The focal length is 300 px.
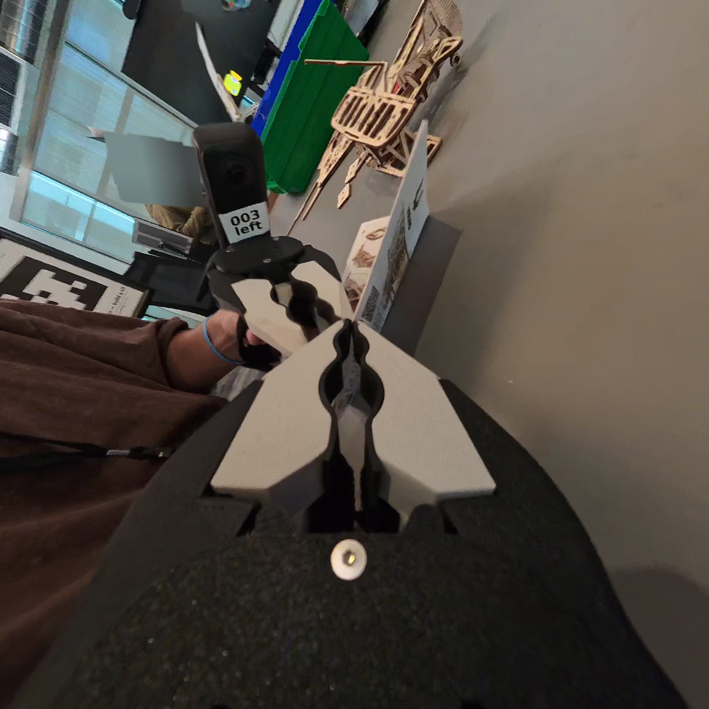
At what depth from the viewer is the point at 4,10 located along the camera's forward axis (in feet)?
8.907

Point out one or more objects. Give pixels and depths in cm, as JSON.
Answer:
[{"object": "green plastic crate", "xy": [307, 115], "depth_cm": 54.6}, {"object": "grey table", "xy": [575, 268], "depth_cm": 13.3}]

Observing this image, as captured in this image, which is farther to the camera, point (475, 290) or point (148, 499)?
point (475, 290)

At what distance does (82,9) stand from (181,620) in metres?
5.888

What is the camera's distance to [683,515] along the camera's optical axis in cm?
8.7

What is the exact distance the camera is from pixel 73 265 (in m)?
0.700

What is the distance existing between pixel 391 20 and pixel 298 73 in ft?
0.577

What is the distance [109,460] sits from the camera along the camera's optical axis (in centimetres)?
28.6

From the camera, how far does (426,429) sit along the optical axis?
78mm

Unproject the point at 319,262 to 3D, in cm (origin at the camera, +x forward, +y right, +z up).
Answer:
(23.5, -2.8, 7.2)

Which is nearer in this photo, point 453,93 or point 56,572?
point 56,572

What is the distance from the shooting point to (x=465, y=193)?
0.689ft

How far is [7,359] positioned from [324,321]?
1.091 feet

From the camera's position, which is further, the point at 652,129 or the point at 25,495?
the point at 25,495

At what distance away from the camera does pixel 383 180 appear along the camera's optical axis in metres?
0.326

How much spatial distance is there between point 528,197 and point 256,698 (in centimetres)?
21.4

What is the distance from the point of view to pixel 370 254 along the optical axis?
0.293 metres

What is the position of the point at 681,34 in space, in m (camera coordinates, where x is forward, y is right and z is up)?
(0.129, 0.142, 0.139)
